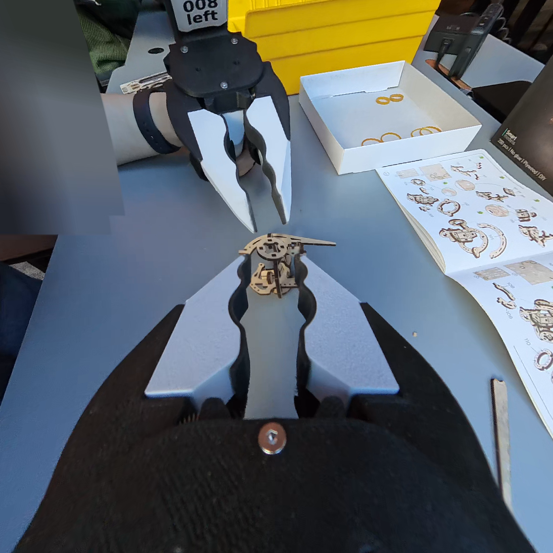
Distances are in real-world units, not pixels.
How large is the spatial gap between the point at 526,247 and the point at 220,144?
29.0 cm

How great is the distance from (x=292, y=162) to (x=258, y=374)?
259 mm

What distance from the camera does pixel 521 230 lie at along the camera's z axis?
0.222 meters

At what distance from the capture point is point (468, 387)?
17.0 cm

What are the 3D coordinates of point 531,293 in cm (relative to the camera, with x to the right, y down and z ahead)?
(20.7, 1.4, 18.8)

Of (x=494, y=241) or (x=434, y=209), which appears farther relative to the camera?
(x=434, y=209)

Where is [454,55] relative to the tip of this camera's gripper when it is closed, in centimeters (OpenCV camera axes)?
(33.3, -39.8, 27.8)

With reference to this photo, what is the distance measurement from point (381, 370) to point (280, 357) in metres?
0.126

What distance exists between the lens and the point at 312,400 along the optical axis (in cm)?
17.0

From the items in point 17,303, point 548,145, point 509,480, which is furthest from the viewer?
point 548,145

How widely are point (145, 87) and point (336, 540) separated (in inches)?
23.00

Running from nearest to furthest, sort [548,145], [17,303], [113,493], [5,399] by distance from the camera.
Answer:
[113,493], [5,399], [17,303], [548,145]

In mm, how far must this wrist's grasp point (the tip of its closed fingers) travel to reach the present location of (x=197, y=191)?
184

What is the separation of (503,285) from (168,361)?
256 millimetres

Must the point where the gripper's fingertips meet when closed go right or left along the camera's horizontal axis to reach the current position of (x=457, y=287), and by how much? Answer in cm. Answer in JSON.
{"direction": "right", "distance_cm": 16.4}

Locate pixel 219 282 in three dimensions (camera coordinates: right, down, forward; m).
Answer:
(-0.027, 0.003, 0.108)

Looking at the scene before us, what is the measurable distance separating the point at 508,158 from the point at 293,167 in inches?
10.49

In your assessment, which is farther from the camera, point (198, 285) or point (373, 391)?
point (198, 285)

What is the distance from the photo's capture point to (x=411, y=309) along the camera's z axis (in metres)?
0.200

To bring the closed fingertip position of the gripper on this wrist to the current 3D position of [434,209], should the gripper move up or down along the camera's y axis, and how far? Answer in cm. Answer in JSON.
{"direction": "up", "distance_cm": 5.8}

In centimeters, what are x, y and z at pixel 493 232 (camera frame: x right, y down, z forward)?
(20.8, -4.2, 22.2)

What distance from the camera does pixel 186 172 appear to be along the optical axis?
30.1cm

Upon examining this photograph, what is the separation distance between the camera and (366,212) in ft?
0.839

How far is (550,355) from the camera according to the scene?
170mm

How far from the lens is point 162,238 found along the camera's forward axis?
0.819 ft

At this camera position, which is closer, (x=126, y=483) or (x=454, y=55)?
(x=126, y=483)

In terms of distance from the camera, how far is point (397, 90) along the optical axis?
37.5cm
